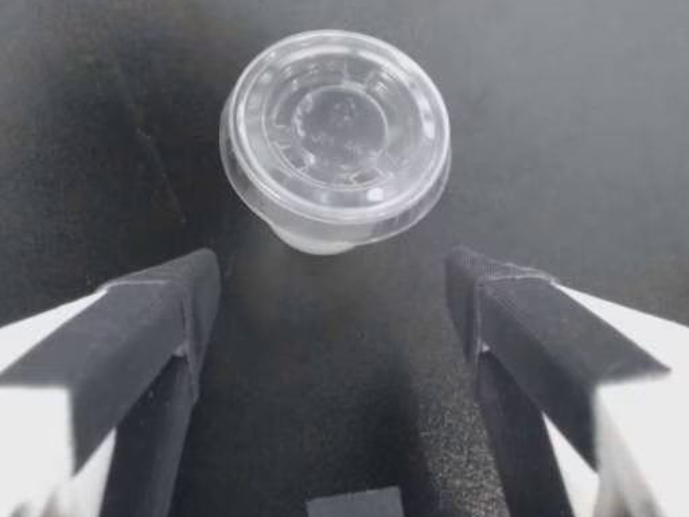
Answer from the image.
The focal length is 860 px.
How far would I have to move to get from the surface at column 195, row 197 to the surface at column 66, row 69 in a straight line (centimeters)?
4.4 cm
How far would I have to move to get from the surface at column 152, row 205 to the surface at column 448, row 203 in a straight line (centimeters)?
6.5 cm
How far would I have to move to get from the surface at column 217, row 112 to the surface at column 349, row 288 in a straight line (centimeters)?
5.1 cm
